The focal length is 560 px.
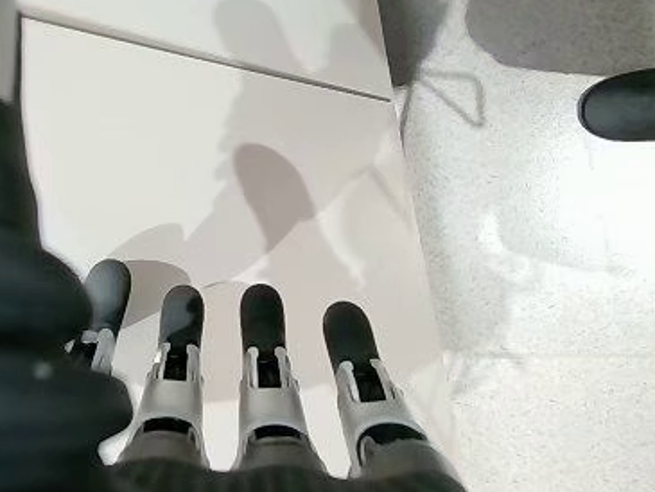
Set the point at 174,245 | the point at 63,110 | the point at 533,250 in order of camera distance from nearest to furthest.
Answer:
the point at 63,110
the point at 174,245
the point at 533,250

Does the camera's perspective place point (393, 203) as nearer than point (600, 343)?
Yes

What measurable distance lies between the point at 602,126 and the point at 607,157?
0.035 meters

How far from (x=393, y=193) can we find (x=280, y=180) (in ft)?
0.808

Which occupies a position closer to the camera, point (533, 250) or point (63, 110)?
point (63, 110)

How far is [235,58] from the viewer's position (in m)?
0.268

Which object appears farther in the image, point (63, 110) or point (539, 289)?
point (539, 289)

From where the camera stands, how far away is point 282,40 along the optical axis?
32.9 centimetres

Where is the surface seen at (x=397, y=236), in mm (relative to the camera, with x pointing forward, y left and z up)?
(524, -58, 10)

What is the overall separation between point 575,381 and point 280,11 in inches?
20.48

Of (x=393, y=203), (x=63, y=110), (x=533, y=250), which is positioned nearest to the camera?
(x=63, y=110)

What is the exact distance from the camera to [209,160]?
0.769ft

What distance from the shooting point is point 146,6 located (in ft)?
0.650

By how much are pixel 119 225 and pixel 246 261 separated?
90 mm

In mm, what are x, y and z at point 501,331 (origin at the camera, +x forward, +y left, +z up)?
(684, -178, -88)

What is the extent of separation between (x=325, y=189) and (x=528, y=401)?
42.9cm

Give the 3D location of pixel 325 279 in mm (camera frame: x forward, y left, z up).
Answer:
(351, 2, -20)

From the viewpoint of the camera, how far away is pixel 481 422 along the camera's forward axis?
0.704 meters

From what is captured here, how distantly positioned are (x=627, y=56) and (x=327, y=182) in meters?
0.397

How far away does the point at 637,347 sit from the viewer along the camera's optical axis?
2.185 feet

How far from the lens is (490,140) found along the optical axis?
0.653 meters

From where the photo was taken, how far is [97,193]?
16.4cm

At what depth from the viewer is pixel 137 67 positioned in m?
0.190
